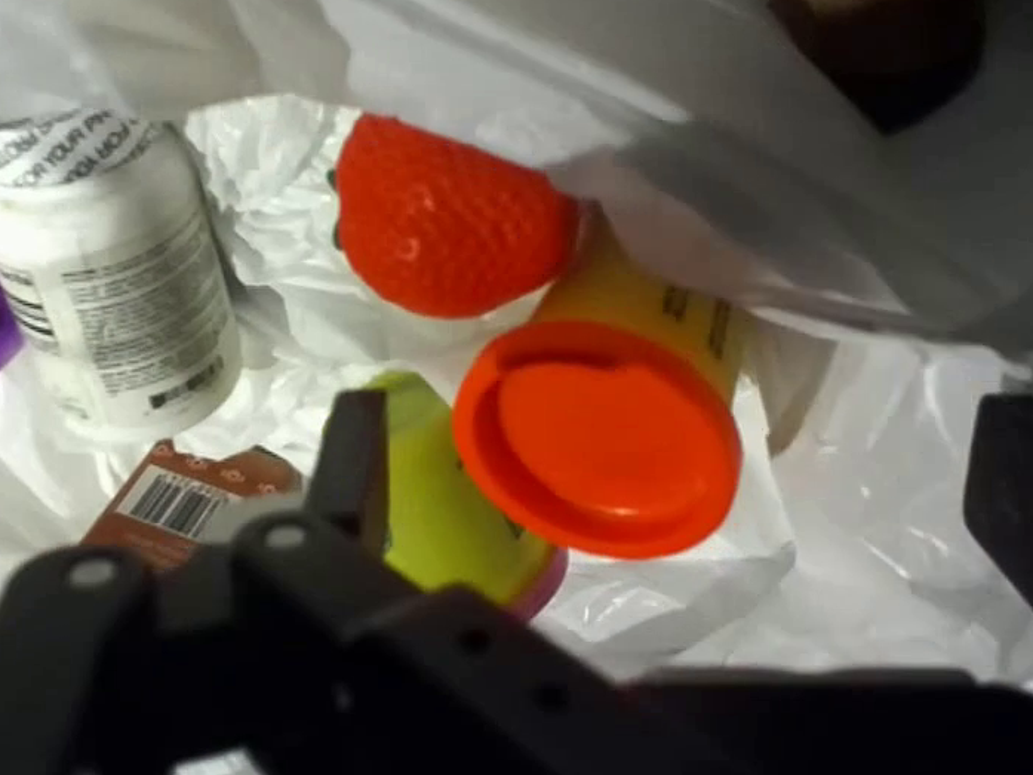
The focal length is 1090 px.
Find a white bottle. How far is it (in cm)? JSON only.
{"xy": [88, 194], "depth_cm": 21.5}
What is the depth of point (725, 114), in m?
0.148
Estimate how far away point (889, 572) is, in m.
0.186
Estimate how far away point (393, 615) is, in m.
0.095
